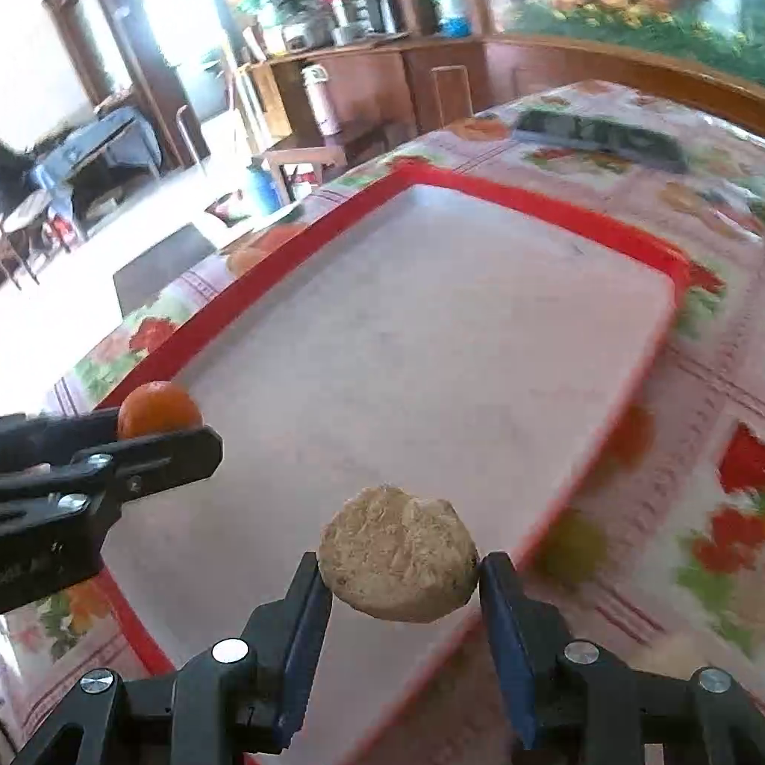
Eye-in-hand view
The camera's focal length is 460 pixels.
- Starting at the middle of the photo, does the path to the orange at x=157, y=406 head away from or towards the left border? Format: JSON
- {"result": "towards"}
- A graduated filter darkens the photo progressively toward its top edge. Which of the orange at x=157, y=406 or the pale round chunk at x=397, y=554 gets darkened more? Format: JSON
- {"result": "the orange"}
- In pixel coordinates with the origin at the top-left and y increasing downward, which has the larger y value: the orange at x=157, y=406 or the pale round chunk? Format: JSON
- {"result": "the pale round chunk"}
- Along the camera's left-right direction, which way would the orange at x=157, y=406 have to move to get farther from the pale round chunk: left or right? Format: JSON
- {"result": "left"}
